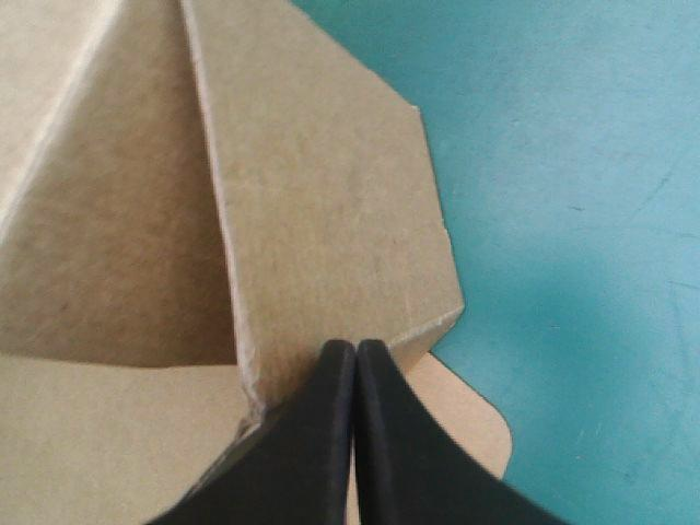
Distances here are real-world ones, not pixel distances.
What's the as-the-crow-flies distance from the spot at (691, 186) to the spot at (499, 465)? ~152 millimetres
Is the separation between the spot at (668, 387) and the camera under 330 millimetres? yes
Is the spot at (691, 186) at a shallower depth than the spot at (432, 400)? yes
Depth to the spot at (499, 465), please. ~258 millimetres
